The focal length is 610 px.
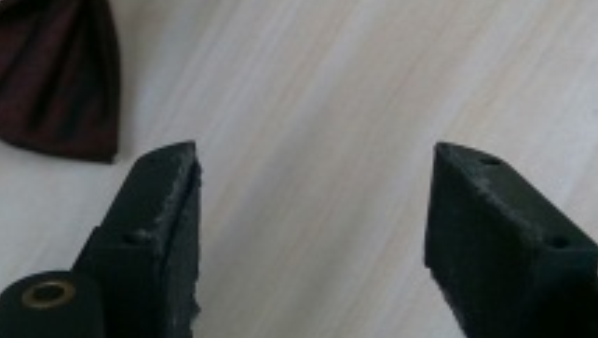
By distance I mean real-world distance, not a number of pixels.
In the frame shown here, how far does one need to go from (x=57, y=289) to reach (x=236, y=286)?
107 mm

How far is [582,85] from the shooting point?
0.598ft

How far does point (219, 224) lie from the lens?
175 millimetres

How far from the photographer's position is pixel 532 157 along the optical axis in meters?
0.179

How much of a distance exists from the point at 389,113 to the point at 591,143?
2.29 inches

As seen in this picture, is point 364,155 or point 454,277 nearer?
point 454,277

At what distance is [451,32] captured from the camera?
7.25 inches

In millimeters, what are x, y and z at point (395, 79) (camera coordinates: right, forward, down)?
(28, 182, -27)

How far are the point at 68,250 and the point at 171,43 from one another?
6.9 cm

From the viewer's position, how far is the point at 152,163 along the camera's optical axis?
0.096m

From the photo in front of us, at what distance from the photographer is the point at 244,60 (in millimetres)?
182

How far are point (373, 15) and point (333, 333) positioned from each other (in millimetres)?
94

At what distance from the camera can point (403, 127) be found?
180 mm

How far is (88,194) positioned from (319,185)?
0.068 m

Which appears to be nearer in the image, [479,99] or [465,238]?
[465,238]

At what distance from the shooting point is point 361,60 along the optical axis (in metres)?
0.183

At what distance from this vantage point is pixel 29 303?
6.5 cm

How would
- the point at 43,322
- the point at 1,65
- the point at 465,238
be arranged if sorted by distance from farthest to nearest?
1. the point at 1,65
2. the point at 465,238
3. the point at 43,322

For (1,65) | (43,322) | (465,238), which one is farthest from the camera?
(1,65)

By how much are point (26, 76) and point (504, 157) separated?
139mm

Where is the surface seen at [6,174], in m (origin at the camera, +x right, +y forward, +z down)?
(-0.088, 0.177, 0.002)

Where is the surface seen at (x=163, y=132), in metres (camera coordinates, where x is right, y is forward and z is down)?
(-0.041, 0.179, -0.011)
